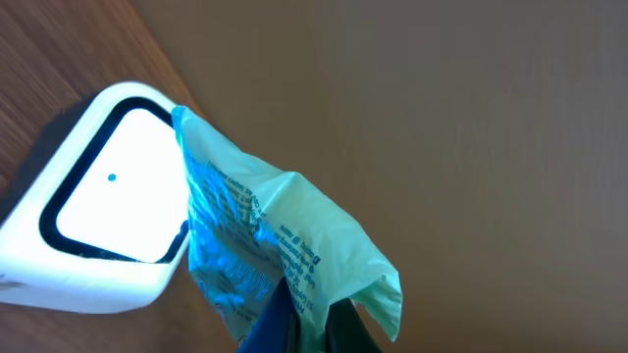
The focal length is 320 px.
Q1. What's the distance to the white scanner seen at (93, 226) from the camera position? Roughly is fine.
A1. 16 centimeters.

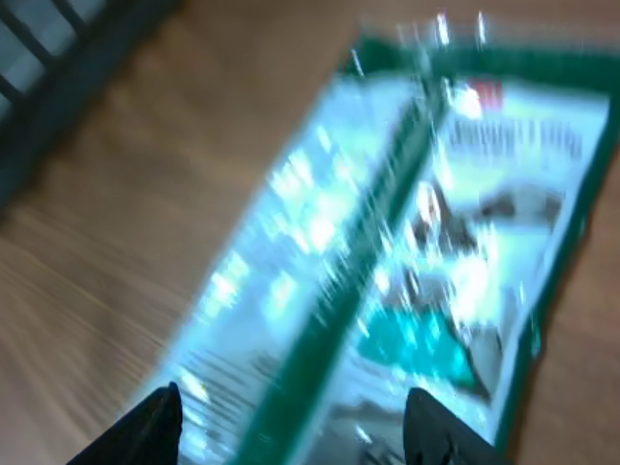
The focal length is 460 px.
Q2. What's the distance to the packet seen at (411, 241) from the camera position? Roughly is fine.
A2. 19 centimeters.

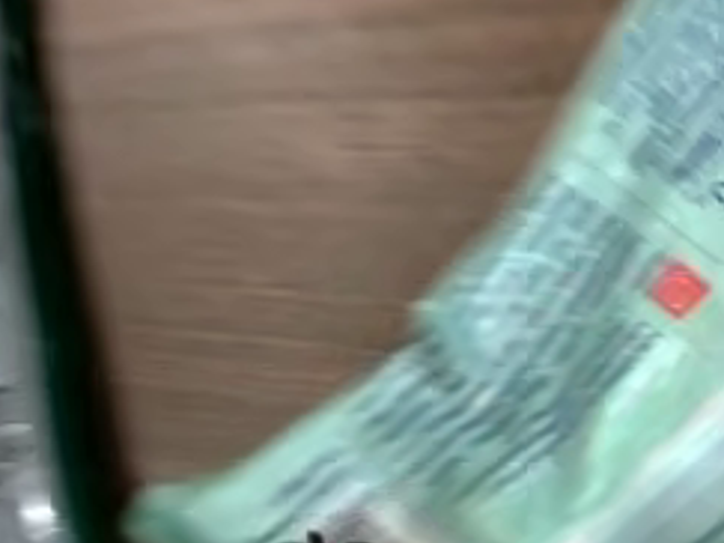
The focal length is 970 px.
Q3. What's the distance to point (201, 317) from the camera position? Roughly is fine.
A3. 17 centimeters.

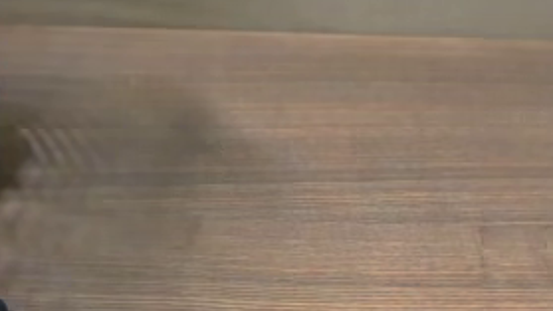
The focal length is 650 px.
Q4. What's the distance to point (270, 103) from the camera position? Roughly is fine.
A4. 50 centimeters.

